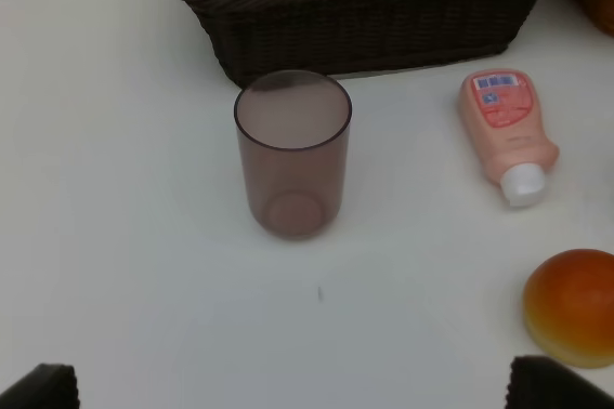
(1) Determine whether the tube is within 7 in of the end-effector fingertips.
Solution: no
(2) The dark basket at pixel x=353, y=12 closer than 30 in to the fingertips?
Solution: yes
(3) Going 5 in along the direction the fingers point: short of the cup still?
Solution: yes
